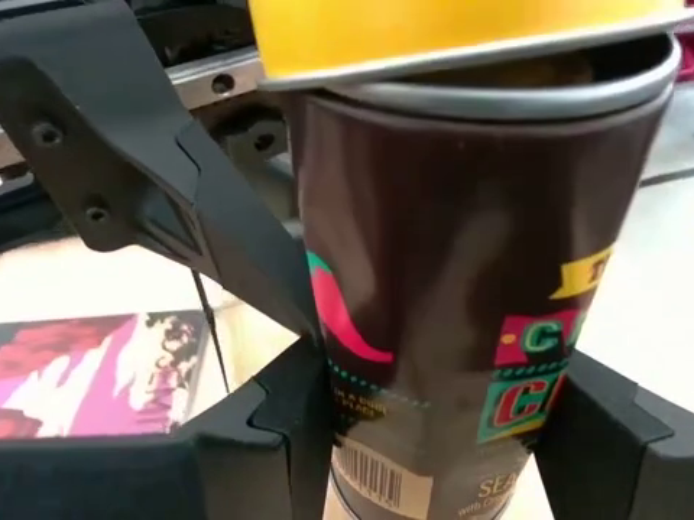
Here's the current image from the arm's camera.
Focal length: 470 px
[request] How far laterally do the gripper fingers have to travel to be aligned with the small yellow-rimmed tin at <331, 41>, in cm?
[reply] Close to 1.6 cm left.
